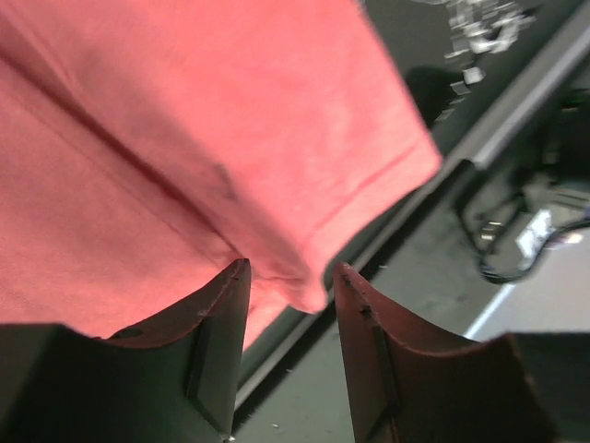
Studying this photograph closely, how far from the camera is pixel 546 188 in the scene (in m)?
0.25

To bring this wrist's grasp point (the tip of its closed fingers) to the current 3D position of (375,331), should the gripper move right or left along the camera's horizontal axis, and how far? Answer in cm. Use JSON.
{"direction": "right", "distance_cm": 1.9}

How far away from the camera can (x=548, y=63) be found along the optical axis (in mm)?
234

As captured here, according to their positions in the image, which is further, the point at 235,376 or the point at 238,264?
the point at 238,264

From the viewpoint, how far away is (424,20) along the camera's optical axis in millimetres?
179

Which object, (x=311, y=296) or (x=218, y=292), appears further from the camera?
(x=311, y=296)

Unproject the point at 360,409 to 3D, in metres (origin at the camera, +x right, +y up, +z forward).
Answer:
(0.015, -0.043, 0.084)

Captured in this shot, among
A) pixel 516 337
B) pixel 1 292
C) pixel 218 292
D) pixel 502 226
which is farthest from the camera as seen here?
pixel 502 226

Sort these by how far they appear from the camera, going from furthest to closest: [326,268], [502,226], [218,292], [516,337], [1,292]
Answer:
1. [502,226]
2. [326,268]
3. [1,292]
4. [218,292]
5. [516,337]

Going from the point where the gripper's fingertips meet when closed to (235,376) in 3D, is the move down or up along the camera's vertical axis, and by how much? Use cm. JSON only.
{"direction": "down", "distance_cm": 2.8}

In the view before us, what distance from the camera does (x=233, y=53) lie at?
139mm

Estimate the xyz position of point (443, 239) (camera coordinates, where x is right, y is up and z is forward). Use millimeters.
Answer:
(97, -10, 236)

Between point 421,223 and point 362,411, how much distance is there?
16.3 cm

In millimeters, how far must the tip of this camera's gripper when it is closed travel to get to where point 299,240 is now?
27

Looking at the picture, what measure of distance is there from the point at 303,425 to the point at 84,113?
8.43 inches

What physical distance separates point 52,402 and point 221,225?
12.6 centimetres

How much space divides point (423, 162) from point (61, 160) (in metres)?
0.16

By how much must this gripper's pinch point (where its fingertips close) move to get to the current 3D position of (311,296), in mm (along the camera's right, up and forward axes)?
(9, -14, 17)

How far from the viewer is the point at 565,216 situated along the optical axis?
28.8 centimetres

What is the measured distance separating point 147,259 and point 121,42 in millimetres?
83

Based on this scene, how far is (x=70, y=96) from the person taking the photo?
12.0 cm

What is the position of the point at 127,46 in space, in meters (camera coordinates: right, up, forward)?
(-0.057, 0.061, 0.121)

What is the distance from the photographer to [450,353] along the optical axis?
0.138 ft

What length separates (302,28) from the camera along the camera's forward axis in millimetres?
148

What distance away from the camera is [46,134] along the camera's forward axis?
4.86 inches

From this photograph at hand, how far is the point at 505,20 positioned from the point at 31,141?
0.797 ft
